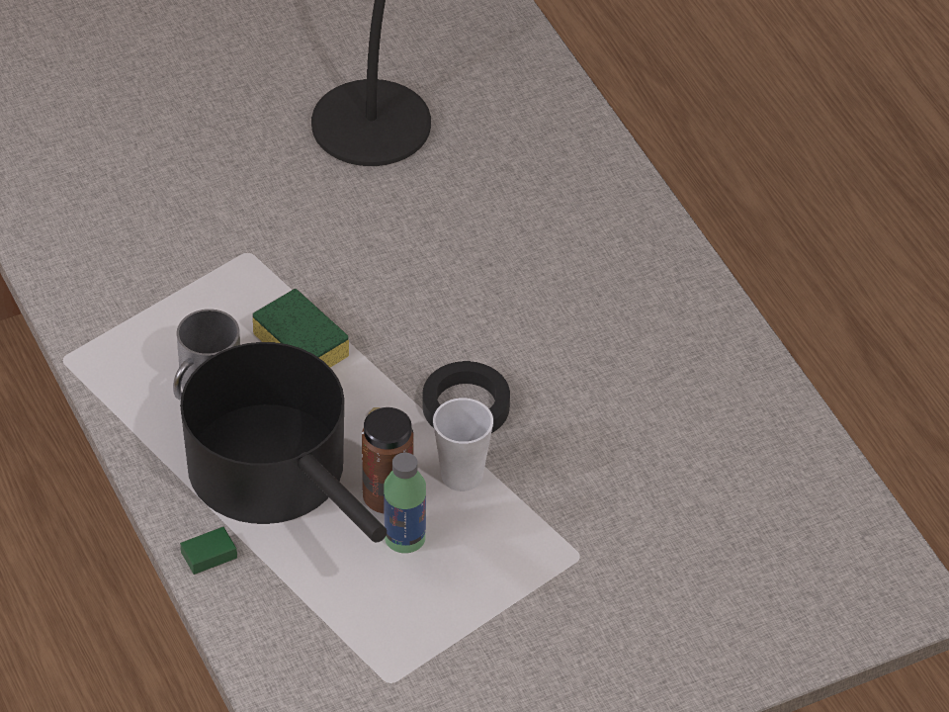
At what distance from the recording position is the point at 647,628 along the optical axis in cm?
388.1

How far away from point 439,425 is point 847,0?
2076 millimetres

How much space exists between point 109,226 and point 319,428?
0.46 metres

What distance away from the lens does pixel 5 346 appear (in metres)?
5.21

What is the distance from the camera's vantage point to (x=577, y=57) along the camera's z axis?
5.69m

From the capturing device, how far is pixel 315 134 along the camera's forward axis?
14.494 feet

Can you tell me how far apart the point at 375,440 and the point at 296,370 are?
204 millimetres

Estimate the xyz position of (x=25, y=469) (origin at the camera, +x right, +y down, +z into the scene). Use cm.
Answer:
(-69.6, 17.5, 503.9)

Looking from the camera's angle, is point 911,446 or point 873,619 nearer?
point 873,619

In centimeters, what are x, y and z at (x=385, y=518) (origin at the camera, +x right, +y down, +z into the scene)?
(-10.8, 19.7, 393.0)

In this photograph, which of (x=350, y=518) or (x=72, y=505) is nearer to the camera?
(x=350, y=518)

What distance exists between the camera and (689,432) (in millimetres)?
4088

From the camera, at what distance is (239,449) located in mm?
4053

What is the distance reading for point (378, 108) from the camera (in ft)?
14.60

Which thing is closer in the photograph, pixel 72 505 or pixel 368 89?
pixel 368 89

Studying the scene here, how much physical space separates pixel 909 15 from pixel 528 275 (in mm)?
1736

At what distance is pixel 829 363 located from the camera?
521.3 centimetres
